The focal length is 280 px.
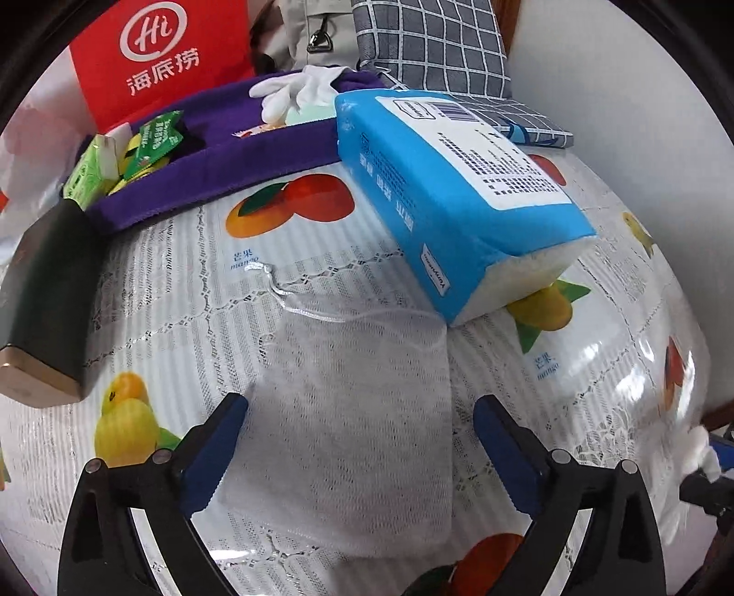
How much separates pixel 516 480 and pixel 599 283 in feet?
0.573

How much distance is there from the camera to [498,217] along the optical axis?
91 mm

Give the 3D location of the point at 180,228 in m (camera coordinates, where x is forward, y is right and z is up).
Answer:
(0.156, -0.123, 0.061)

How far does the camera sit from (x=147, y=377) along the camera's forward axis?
0.367 ft

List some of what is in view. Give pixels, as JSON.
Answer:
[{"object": "unfilled mesh pouch", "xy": [358, 413]}]

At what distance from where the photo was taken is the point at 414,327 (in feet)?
0.430

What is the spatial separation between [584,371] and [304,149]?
9.09 inches

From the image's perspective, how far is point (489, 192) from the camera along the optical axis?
0.319ft

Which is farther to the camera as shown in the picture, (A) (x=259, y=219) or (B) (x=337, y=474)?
(A) (x=259, y=219)

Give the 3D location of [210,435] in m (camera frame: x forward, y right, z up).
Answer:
(0.076, -0.049, -0.038)

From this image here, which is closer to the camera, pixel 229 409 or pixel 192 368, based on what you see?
pixel 229 409

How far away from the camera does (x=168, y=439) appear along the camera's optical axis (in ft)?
0.327

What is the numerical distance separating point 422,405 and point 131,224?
0.717 feet

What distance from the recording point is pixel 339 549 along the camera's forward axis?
0.085 m

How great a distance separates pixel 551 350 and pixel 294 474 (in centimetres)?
14.0

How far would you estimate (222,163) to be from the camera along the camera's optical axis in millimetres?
151

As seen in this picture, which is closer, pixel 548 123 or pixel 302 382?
pixel 302 382

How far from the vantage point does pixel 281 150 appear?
164 mm
